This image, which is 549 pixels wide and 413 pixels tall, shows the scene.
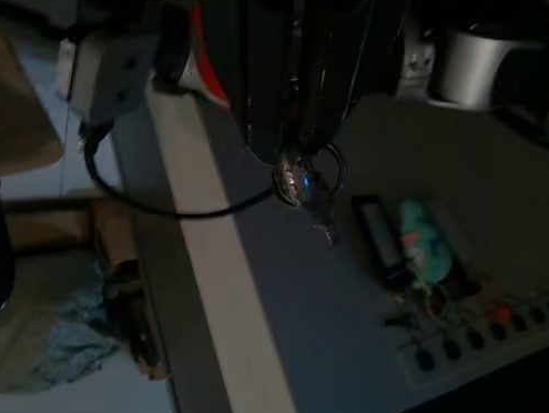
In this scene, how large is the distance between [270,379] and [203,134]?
0.900ft

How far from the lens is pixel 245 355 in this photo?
47.0 centimetres

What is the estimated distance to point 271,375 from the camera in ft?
1.435

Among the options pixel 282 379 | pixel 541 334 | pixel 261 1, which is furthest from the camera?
pixel 541 334

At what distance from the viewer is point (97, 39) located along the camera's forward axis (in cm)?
24.4

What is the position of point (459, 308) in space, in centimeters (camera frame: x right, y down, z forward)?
(23.1, 12.7, 56.8)

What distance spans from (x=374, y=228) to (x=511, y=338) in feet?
0.802

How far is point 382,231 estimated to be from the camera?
533 millimetres

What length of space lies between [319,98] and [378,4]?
0.019m

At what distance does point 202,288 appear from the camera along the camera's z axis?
0.548 metres

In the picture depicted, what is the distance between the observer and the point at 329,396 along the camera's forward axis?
1.429ft

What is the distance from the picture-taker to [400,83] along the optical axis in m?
0.328

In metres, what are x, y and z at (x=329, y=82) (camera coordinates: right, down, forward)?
(0.010, -0.022, 0.078)

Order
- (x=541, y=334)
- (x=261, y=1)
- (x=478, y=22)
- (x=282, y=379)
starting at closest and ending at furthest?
(x=261, y=1)
(x=478, y=22)
(x=282, y=379)
(x=541, y=334)

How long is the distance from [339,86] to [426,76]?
27.3cm

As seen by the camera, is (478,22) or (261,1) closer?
(261,1)

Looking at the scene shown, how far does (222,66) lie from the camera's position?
0.077m

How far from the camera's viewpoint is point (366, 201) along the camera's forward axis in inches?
22.30

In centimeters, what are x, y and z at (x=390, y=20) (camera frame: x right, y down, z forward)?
(1.8, -2.9, 6.8)

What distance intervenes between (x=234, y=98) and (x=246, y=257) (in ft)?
1.260

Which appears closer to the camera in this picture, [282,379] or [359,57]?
[359,57]

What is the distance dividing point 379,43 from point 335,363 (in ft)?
1.399

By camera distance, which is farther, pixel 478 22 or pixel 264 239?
pixel 264 239
